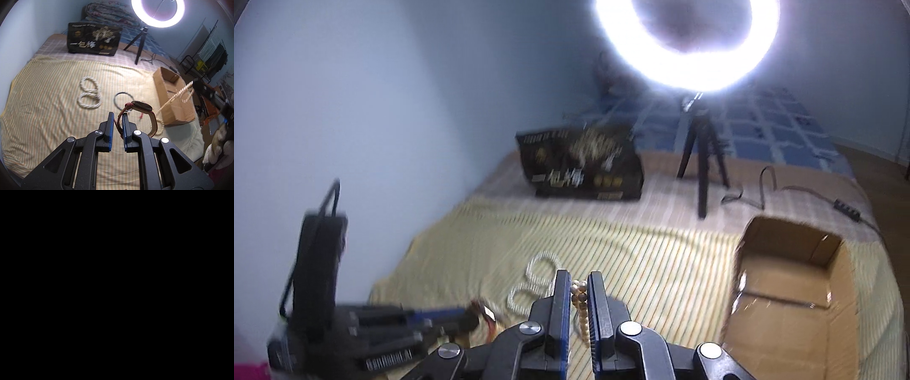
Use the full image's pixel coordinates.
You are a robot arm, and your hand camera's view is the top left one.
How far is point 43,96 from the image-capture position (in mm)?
207

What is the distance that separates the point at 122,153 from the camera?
0.652 feet

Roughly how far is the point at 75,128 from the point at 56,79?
6.91 inches

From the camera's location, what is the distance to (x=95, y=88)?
28.6 centimetres

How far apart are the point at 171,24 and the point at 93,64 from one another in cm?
42.2

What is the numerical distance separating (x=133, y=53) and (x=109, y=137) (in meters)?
0.527

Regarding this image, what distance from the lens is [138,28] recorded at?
3.652 ft

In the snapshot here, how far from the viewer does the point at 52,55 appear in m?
0.306

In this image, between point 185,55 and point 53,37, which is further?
point 185,55

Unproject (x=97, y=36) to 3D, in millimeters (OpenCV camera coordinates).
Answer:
(-83, -238, 324)

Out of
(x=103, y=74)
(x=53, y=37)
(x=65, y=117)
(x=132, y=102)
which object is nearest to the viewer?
(x=132, y=102)

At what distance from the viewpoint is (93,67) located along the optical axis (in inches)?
13.06

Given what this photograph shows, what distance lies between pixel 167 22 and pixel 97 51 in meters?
0.372

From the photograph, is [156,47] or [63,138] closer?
[63,138]

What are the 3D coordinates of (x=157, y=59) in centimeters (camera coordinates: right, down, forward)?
(28.9, -23.9, 57.4)

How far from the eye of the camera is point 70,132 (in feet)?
0.622

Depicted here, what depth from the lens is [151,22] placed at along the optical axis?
11.68 inches
